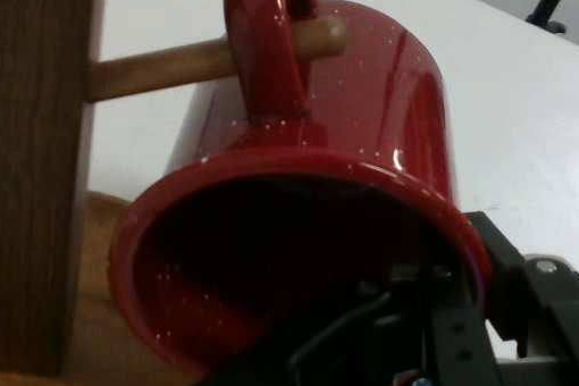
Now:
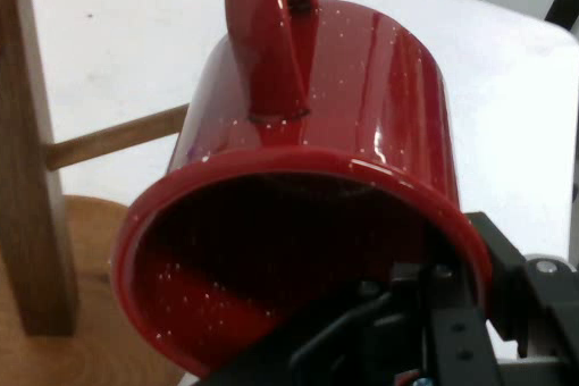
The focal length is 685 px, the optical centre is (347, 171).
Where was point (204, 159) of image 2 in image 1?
moved
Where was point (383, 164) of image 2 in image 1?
moved
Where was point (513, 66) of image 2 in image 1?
out of view
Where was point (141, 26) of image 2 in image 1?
[185, 12]
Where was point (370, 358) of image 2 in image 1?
moved
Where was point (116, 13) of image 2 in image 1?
out of view
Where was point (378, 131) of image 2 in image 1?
moved
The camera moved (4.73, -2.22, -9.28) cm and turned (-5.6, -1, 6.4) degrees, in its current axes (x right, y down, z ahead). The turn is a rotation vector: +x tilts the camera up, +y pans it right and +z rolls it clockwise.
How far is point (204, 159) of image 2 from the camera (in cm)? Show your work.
Same point in image 1: it moved, so can't triangulate
Estimated depth ~ 14.1 cm
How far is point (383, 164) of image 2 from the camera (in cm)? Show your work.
Same point in image 1: it moved, so can't triangulate
Estimated depth ~ 14.2 cm
